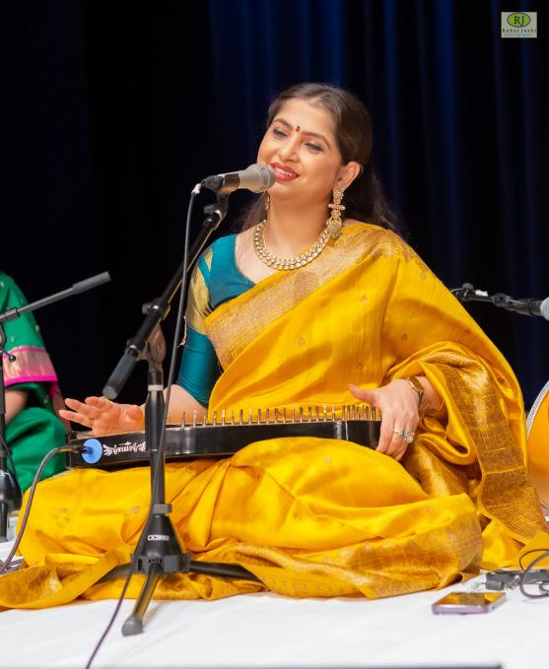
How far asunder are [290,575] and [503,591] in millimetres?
419

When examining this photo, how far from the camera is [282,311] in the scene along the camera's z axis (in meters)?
5.24

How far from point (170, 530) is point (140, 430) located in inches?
29.4

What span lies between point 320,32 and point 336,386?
4.34 metres

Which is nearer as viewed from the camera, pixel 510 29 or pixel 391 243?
pixel 391 243

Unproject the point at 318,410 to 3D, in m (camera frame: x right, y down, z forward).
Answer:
(0.11, 0.18, 5.02)

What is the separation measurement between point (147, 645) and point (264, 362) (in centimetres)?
179

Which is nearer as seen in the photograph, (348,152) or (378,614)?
(378,614)

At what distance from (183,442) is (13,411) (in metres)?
3.91

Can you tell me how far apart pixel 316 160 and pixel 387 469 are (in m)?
1.20

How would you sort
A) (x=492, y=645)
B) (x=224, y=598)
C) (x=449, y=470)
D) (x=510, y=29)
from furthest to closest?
(x=510, y=29) > (x=449, y=470) > (x=224, y=598) > (x=492, y=645)

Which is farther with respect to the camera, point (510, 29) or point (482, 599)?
point (510, 29)

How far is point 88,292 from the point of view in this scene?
9570mm

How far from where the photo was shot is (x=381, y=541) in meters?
4.21

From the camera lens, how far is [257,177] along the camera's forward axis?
14.2 feet

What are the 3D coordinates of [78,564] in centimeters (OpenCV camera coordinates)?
(-42, 49, 451)

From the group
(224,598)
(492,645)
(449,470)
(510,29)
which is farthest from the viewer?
(510,29)

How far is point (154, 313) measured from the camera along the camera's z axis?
3727 millimetres

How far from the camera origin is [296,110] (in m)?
5.54

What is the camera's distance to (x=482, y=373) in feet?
17.2

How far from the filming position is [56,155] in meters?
9.68

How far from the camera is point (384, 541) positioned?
4215mm

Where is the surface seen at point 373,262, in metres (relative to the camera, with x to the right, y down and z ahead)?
(0.25, -0.18, 5.31)
